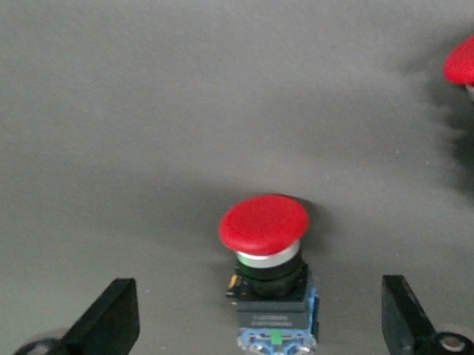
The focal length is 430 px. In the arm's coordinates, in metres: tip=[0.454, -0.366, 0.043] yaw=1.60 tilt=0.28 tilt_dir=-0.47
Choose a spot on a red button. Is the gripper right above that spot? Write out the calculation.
Red button: pixel (266, 273)
Spot straight below the gripper: (271, 270)
Offset right in the picture ≈ -0.002 m
Offset up in the picture ≈ -0.002 m
Picture right, in the arm's axes = (cos(yaw), sin(yaw)) = (cos(1.60), sin(1.60)) = (-0.029, 1.000)
Picture up, in the arm's axes = (-sin(yaw), cos(yaw)) = (-1.000, -0.029)
Move = offset right × picture right + offset up × picture up = -0.002 × (-0.029, 1.000) + (-0.002) × (-1.000, -0.029) = (0.002, -0.002) m
New position = tip + move = (0.454, -0.366) + (0.002, -0.002) = (0.456, -0.368) m
Length of the move = √(0.002² + (-0.002)²) = 0.003 m
Lined up (within 0.02 m)? 0.003 < 0.02, so yes
